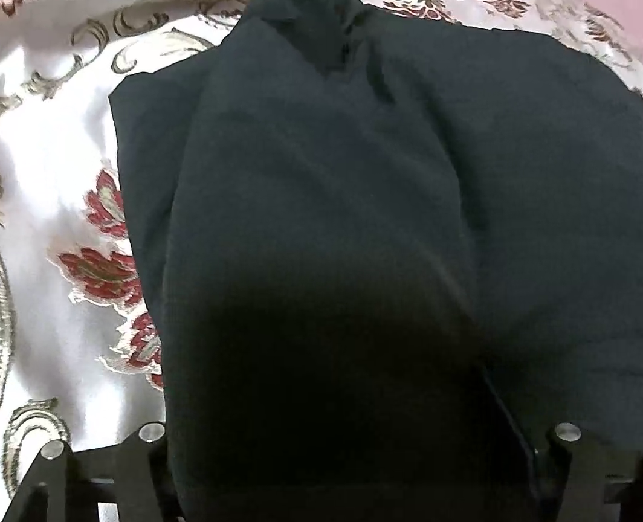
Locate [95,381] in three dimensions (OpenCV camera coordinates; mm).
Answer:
(-82, 42, 110)

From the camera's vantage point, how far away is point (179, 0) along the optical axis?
197 mm

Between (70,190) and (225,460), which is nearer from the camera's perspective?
(225,460)

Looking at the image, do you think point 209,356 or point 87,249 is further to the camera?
point 87,249

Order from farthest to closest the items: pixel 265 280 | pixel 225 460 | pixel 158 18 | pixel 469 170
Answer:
pixel 158 18 → pixel 469 170 → pixel 265 280 → pixel 225 460

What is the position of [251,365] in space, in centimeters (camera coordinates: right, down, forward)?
(-1.6, 2.4, 8.3)

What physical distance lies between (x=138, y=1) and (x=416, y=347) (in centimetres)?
25.8

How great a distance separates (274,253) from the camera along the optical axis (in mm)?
96

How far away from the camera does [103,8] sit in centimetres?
16.9

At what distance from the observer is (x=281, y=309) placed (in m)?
0.090

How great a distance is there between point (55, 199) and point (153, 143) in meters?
0.059

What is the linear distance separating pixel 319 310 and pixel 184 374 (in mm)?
37

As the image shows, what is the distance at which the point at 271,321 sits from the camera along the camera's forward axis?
0.089 meters

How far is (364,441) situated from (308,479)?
0.016 metres

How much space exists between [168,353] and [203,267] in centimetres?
2.4

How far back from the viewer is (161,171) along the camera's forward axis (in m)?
0.121

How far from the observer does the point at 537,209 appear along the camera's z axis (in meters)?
0.122

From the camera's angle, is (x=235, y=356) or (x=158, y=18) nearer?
(x=235, y=356)

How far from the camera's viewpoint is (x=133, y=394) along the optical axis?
0.118 meters

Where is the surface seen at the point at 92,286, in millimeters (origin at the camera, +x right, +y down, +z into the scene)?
(-91, 10, 127)

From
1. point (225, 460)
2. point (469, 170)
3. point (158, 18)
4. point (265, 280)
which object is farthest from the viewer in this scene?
point (158, 18)

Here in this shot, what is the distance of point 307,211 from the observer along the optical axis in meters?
0.104

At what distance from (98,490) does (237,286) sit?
2.46 inches
